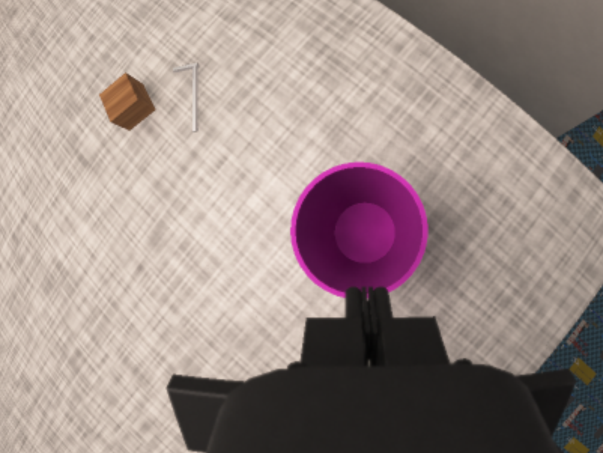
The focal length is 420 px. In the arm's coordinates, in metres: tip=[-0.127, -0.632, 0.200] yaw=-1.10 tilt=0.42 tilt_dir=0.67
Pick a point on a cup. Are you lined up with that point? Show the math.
Cup: pixel (358, 229)
Where the gripper would land: (372, 273)
Error right in the image ≈ -0.012 m
Error up in the image ≈ 0.031 m
Image right, in the arm's axes = (cos(yaw), sin(yaw)) = (cos(-1.10), sin(-1.10)) = (0.454, -0.891)
Image up, in the arm's axes = (-sin(yaw), cos(yaw)) = (0.891, 0.454)
Move = error right · image right + error up · image up = -0.012 · (0.454, -0.891) + 0.031 · (0.891, 0.454) = (0.022, 0.025) m
New position = tip + move = (-0.127, -0.632) + (0.022, 0.025) = (-0.105, -0.607) m
Length of the move = √(0.022² + 0.025²) = 0.033 m
Lined up (within 0.02 m)? 0.033 ≥ 0.02, so no
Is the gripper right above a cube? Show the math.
Cube: pixel (127, 101)
Where the gripper would land: (372, 273)
Error right in the image ≈ -0.216 m
Error up in the image ≈ 0.140 m
Image right, in the arm's axes = (cos(yaw), sin(yaw)) = (cos(-1.10), sin(-1.10)) = (0.454, -0.891)
Image up, in the arm's axes = (-sin(yaw), cos(yaw)) = (0.891, 0.454)
Move = error right · image right + error up · image up = -0.216 · (0.454, -0.891) + 0.140 · (0.891, 0.454) = (0.027, 0.256) m
New position = tip + move = (-0.127, -0.632) + (0.027, 0.256) = (-0.100, -0.376) m
Length of the move = √(0.027² + 0.256²) = 0.257 m
Lined up (within 0.02 m)? 0.257 ≥ 0.02, so no
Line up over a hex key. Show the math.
Hex key: pixel (194, 92)
Where the gripper would land: (372, 273)
Error right in the image ≈ -0.162 m
Error up in the image ≈ 0.153 m
Image right, in the arm's axes = (cos(yaw), sin(yaw)) = (cos(-1.10), sin(-1.10)) = (0.454, -0.891)
Image up, in the arm's axes = (-sin(yaw), cos(yaw)) = (0.891, 0.454)
Move = error right · image right + error up · image up = -0.162 · (0.454, -0.891) + 0.153 · (0.891, 0.454) = (0.063, 0.214) m
New position = tip + move = (-0.127, -0.632) + (0.063, 0.214) = (-0.064, -0.418) m
Length of the move = √(0.063² + 0.214²) = 0.223 m
Lined up already (within 0.02 m)? 0.223 ≥ 0.02, so no
